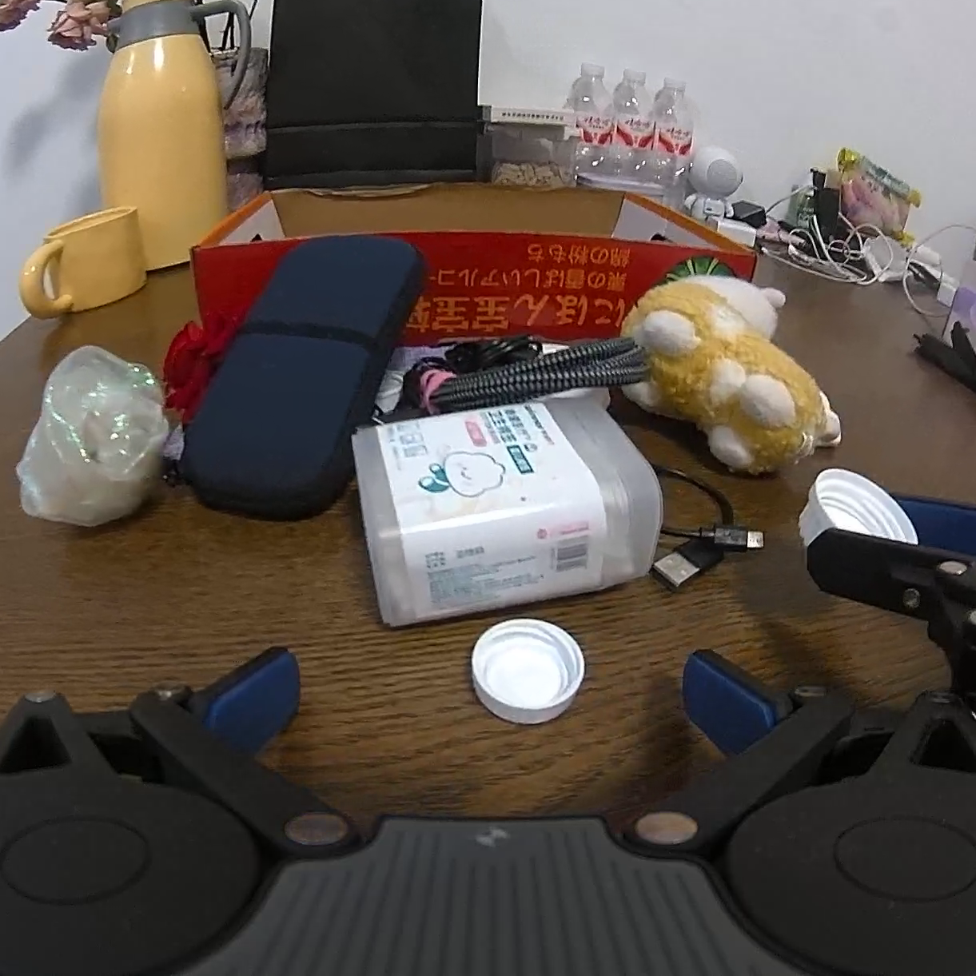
How broad is the small white cap? [centimetres] Answer in a sentence.
I'd estimate 3.0 centimetres.
i need the depth for the wooden table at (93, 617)
[centimetres] Answer in a sentence.
The wooden table sits about 16.5 centimetres away.
